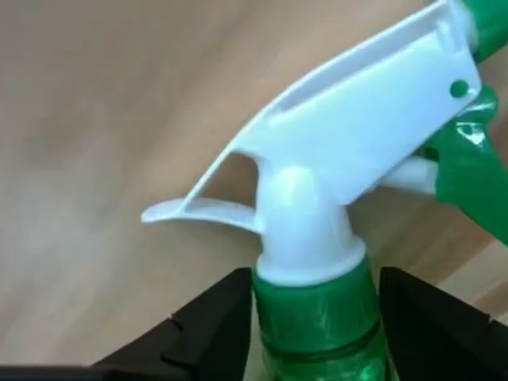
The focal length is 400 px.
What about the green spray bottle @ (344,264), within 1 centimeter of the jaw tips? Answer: no
